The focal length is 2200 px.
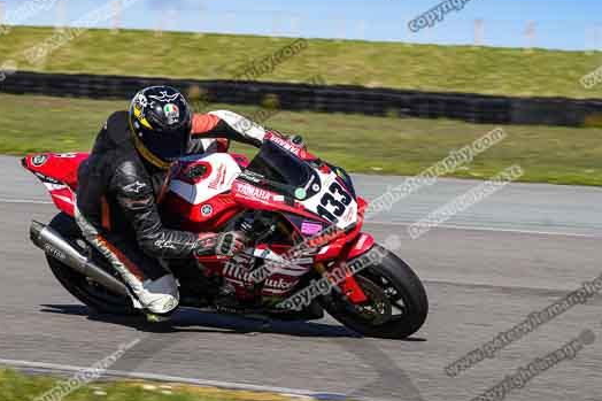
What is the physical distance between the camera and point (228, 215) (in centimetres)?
1390

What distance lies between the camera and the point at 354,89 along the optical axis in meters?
47.0

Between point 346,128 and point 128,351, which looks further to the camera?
point 346,128

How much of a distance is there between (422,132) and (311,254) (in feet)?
100

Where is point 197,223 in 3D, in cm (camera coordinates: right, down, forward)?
(-67, 15, 1410)

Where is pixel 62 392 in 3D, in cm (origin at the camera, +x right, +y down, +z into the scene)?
(-123, 99, 1129)

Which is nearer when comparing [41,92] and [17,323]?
[17,323]

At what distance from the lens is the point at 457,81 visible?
67.6m

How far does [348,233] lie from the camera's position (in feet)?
43.8

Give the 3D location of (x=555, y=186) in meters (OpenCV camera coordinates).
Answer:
(3.57, -0.19, 30.94)

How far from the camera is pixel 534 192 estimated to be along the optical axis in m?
29.5

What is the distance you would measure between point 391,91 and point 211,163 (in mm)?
32968

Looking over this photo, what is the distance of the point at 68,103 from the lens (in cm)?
4896

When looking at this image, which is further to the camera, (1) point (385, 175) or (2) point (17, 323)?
(1) point (385, 175)

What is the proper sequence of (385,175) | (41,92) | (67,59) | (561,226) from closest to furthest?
(561,226) < (385,175) < (41,92) < (67,59)

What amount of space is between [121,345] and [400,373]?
6.63 ft

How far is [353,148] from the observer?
39559mm

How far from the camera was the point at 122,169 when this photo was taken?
13713mm

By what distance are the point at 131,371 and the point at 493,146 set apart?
28.3 metres

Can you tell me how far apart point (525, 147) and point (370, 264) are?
89.8 feet

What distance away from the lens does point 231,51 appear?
7377 centimetres

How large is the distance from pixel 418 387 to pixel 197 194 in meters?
2.38

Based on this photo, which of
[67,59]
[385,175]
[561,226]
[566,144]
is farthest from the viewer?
[67,59]
